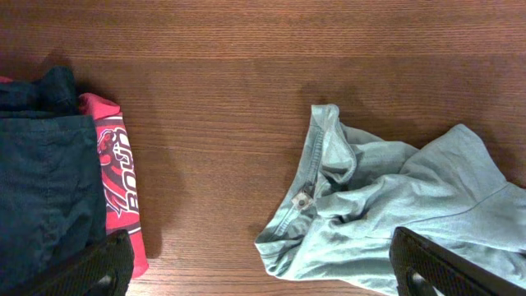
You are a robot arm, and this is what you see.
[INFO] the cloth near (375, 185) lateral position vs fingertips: Right: 10.6cm
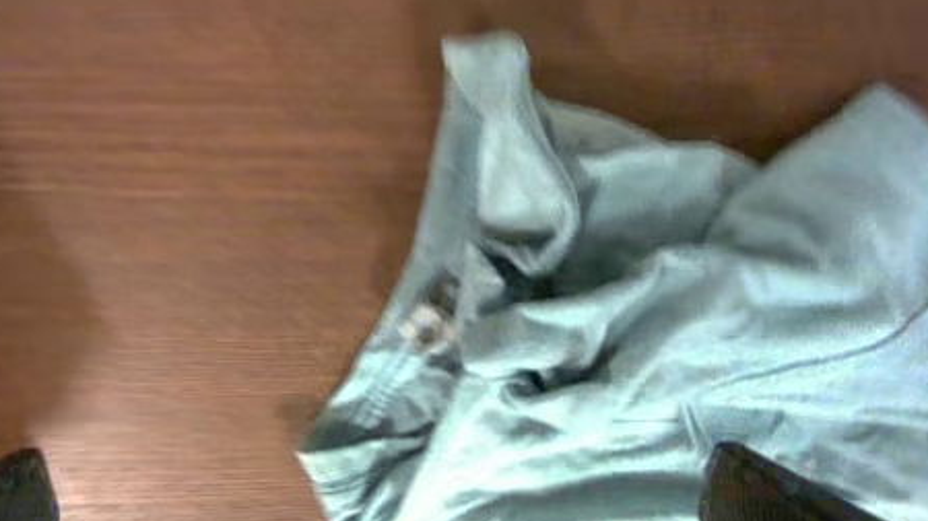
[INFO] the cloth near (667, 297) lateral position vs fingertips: Right: 9.3cm
